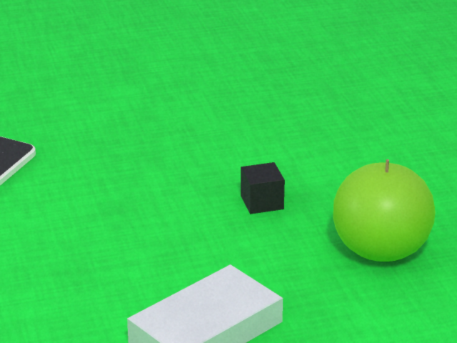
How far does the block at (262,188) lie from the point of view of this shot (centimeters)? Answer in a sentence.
The camera sees the block at (262,188) at a depth of 107.4 centimetres.
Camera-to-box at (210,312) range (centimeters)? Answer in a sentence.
From the viewpoint of this photo, the box at (210,312) is 93.3 centimetres away.
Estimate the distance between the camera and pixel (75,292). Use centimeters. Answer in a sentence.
From the viewpoint of this photo, pixel (75,292) is 99.2 centimetres away.
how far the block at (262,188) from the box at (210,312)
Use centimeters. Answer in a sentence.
The distance of the block at (262,188) from the box at (210,312) is about 17.0 centimetres.
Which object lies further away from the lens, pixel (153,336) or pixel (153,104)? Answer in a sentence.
Of the pair pixel (153,336) and pixel (153,104), the one farther out is pixel (153,104).
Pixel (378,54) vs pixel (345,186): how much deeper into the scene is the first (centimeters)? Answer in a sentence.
The distance from the camera to pixel (378,54) exceeds that to pixel (345,186) by 33.2 centimetres.
